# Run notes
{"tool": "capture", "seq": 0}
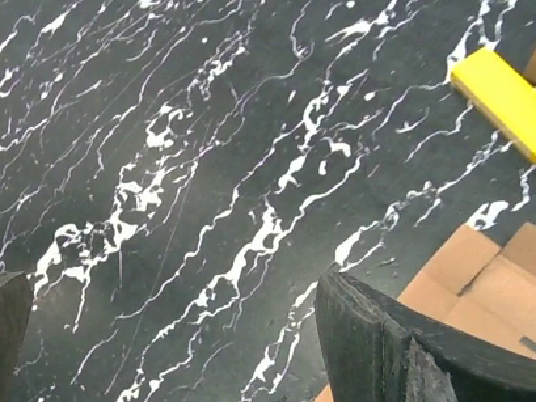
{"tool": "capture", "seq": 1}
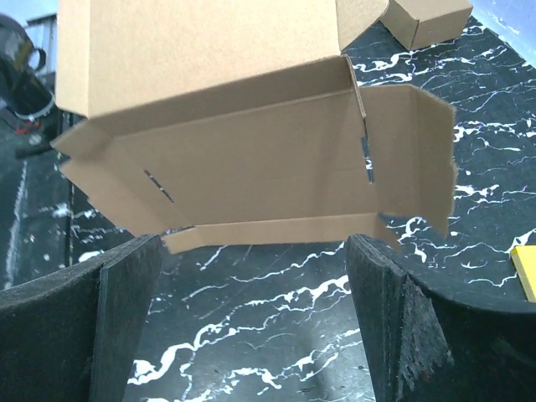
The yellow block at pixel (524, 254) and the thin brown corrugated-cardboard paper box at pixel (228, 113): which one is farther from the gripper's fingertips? yellow block
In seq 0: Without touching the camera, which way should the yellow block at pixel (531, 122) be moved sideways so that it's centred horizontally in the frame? left
